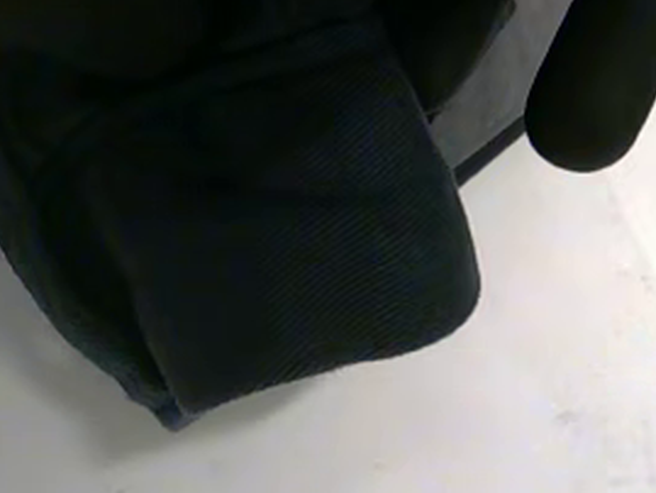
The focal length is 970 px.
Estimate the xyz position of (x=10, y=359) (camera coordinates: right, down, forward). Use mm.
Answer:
(-46, 16, 140)

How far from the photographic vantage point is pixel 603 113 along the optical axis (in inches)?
4.91

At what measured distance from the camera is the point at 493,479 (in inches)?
7.36

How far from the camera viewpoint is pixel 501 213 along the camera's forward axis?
20.9cm

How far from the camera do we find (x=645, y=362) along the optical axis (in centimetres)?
22.2

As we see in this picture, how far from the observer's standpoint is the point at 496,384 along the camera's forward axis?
0.194 meters

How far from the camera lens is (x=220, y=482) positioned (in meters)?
0.155

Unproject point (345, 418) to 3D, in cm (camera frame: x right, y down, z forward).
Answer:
(0.3, 2.9, 17.2)

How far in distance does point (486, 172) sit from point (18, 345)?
11.0 cm

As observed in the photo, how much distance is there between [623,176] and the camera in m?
0.237

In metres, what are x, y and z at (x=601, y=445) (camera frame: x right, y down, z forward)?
(0.056, 0.040, 0.206)

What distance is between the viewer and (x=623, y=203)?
234mm

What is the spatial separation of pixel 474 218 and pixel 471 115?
2.2cm

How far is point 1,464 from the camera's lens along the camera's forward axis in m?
0.136
